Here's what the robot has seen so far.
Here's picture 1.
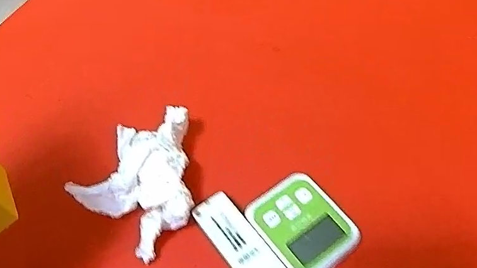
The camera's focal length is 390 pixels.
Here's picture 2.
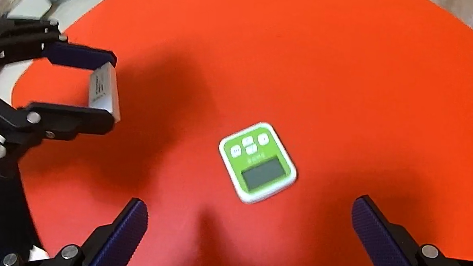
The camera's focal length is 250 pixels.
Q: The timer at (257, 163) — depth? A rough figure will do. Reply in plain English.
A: The distance from the camera to the timer at (257, 163) comes out to 6 in.
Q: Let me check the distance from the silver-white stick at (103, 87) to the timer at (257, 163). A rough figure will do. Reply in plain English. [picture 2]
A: A straight line from the silver-white stick at (103, 87) to the timer at (257, 163) would be 5 in long.
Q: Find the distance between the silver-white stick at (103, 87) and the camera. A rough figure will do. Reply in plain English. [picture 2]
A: The range from the camera to the silver-white stick at (103, 87) is 6 in.
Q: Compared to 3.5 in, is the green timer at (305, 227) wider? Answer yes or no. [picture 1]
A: no
